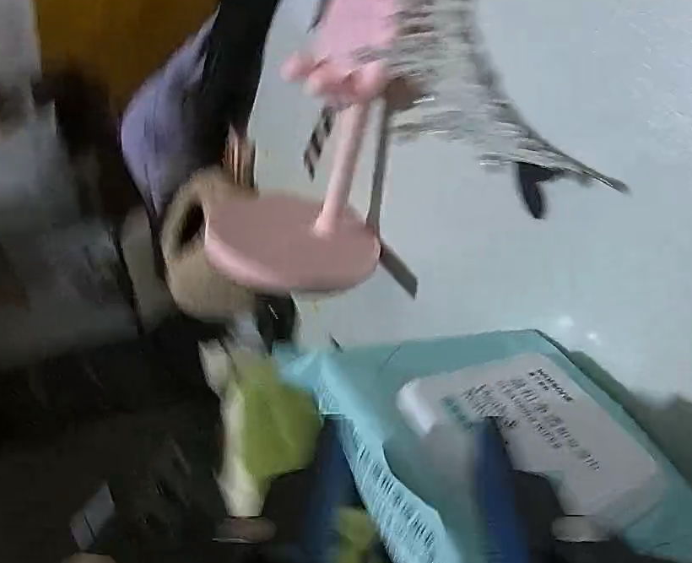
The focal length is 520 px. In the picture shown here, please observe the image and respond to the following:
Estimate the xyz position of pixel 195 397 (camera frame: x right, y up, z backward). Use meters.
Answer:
(-0.775, -0.581, -2.524)

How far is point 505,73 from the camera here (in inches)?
7.12

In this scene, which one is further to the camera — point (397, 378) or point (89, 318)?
point (89, 318)

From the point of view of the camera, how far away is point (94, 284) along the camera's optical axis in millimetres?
1910

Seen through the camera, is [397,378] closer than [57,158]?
Yes

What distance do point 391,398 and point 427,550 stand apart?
5.0 cm

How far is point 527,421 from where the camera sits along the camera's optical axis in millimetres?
137

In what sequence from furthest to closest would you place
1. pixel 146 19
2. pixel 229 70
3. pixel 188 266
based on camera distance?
1. pixel 146 19
2. pixel 188 266
3. pixel 229 70

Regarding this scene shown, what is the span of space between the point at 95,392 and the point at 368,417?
8.191ft

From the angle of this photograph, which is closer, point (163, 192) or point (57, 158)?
point (163, 192)

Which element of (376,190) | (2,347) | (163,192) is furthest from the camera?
(2,347)

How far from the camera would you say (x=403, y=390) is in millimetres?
146

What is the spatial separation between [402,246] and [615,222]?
141 mm

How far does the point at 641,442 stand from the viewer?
0.435 feet

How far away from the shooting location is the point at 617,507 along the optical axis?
11.2 centimetres

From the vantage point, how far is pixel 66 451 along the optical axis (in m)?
2.21

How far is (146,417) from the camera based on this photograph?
242.1cm

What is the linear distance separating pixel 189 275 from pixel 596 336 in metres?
0.43

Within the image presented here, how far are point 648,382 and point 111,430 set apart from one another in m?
2.64

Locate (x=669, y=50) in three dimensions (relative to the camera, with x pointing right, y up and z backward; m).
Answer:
(0.089, 0.067, -0.116)

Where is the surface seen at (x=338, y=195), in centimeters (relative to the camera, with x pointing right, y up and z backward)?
(-0.4, 4.7, -28.5)

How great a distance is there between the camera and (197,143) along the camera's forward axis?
21.29 inches

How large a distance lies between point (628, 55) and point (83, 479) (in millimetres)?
2595
